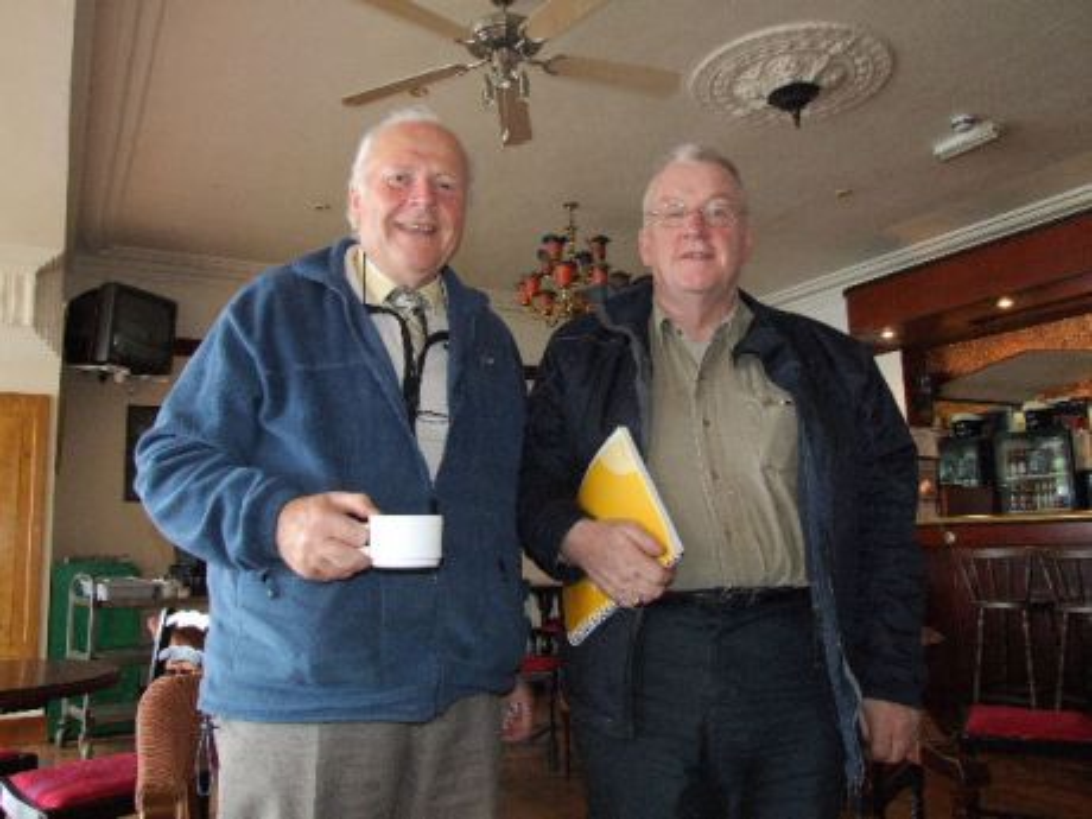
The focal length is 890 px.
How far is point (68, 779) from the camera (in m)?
2.357
